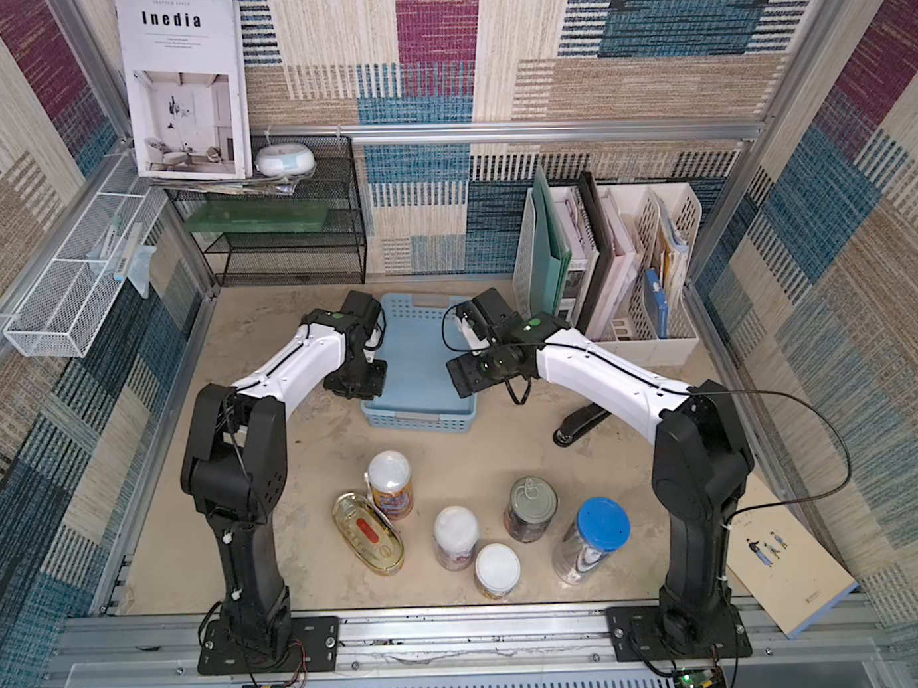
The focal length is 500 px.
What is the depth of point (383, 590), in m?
0.80
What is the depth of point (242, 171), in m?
0.83
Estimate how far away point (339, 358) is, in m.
0.68
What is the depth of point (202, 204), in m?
1.08
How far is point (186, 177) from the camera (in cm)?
82.5
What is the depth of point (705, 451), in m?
0.53
